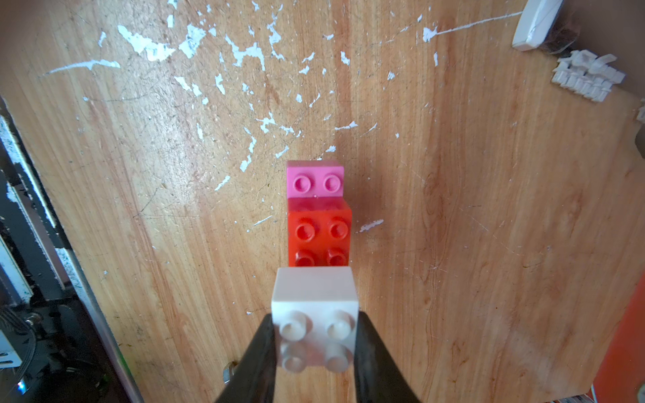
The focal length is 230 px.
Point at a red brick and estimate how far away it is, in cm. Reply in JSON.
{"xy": [319, 230], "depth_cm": 11.5}
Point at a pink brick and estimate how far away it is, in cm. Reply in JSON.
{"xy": [314, 182], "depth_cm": 12.7}
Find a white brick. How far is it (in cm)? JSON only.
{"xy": [314, 293], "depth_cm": 8.7}
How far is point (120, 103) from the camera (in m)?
0.184
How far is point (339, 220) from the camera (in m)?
0.112
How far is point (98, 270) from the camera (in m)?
0.224
